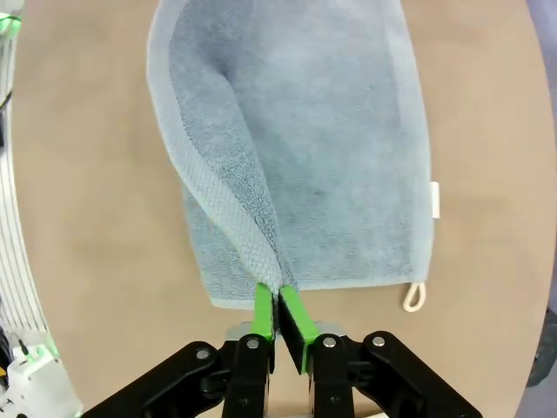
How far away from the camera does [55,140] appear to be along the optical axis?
0.266 metres

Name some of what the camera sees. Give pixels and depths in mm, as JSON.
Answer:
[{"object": "blue-grey towel", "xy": [321, 149], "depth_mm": 246}]

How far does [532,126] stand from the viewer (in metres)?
0.225

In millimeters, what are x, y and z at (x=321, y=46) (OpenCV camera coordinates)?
(34, -139, 233)

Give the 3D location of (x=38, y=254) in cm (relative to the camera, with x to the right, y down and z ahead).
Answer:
(-28.1, 4.5, 29.0)

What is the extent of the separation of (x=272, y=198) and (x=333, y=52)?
13.1 centimetres

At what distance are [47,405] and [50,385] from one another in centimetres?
4.3

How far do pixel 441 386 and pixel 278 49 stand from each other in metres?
0.252

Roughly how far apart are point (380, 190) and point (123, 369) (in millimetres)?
333

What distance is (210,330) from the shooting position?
282mm

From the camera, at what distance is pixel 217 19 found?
0.199 meters

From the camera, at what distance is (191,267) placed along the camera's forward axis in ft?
0.894

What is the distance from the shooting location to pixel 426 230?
0.248 meters

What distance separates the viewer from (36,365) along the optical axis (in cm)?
42.0

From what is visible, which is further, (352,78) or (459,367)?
(459,367)

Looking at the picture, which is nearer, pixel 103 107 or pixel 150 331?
pixel 103 107

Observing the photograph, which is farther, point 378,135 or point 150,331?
point 150,331

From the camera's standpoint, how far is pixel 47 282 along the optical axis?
0.295 meters
